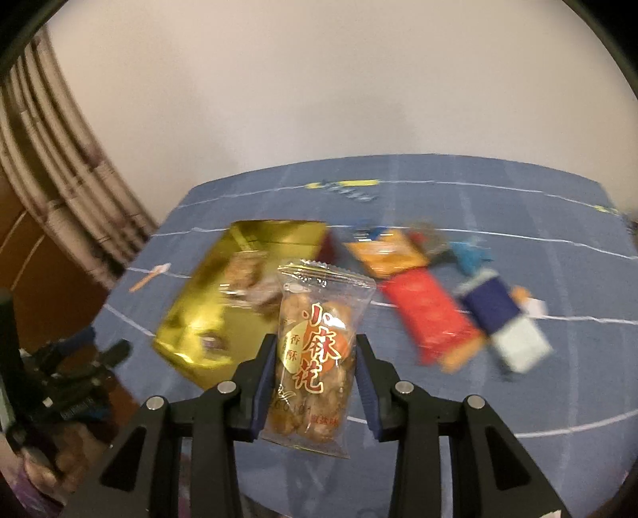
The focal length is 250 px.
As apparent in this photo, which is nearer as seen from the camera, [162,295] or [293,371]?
[293,371]

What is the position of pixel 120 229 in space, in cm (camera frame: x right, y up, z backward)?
(-92.3, 21.9, -88.3)

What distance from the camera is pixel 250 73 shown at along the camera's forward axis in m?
0.394

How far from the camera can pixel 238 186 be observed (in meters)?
0.590

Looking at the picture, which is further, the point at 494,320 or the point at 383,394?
the point at 494,320

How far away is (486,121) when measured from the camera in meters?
0.316

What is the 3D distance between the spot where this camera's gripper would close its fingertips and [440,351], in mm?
141

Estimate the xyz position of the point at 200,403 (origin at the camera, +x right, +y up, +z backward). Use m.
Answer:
(-0.038, -0.042, -0.067)

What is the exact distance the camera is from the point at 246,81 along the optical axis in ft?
1.347

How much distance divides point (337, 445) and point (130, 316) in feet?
1.637

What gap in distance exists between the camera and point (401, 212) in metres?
0.345

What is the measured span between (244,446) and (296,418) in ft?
0.551

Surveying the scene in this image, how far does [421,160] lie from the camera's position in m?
0.421

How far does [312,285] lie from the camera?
5.05 inches

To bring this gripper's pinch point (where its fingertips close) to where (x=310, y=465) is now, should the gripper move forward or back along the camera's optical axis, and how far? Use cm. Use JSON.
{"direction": "forward", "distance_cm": 4.6}

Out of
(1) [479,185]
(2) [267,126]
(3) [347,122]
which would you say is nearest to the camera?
(1) [479,185]

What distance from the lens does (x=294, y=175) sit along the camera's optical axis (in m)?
0.522

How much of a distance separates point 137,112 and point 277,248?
0.755 m

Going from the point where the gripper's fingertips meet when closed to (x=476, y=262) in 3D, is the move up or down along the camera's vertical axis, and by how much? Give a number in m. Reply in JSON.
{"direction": "up", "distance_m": 0.051}

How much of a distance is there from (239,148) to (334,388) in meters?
0.655

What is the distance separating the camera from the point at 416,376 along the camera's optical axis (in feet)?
0.661

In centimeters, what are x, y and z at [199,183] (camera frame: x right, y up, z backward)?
(-39.5, 31.6, -73.5)

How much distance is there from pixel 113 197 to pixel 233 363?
1.121 meters

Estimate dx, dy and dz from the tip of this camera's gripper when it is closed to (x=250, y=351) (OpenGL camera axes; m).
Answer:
(-0.078, -0.054, -0.147)

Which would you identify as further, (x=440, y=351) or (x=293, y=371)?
(x=440, y=351)

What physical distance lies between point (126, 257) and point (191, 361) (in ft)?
3.284

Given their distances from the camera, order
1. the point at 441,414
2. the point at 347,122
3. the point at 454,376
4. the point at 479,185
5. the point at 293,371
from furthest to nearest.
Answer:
the point at 347,122, the point at 479,185, the point at 454,376, the point at 293,371, the point at 441,414
